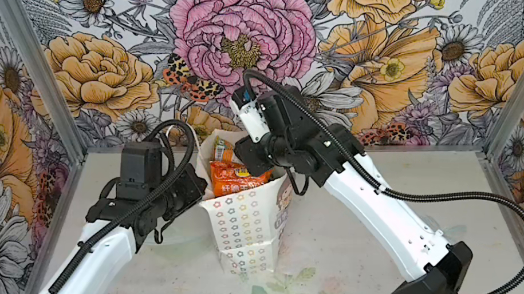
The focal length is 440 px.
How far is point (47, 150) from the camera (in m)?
1.12
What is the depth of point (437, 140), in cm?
126.9
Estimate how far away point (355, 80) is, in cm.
110.2
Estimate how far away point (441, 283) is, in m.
0.55
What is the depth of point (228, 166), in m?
0.86
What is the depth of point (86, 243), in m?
0.53
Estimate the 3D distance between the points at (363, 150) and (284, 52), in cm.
52.1
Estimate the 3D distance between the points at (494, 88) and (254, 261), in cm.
76.8
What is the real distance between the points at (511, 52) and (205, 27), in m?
0.73
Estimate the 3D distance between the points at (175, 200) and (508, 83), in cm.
91.0
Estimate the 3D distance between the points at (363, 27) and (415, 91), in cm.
24.5
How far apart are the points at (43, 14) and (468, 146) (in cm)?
116.6
